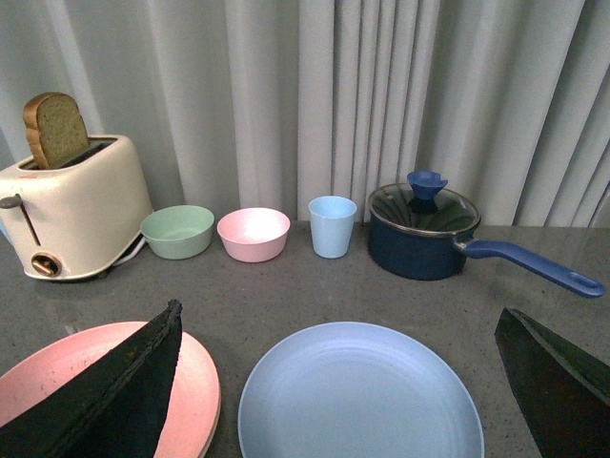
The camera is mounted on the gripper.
What's the approach-axis offset to the long handle near (579, 283) from the fingertips, in cm?
25.3 cm

What is the lateral distance, with direction, from the gripper tips to the light blue plate near (341, 390), in cm?
2.9 cm right

State the distance between the gripper fingertips and the pink plate near (193, 410). Use cm.
32.4 cm

Which direction along the image's vertical axis must the gripper shift to point at the light blue plate near (341, 390)?
down

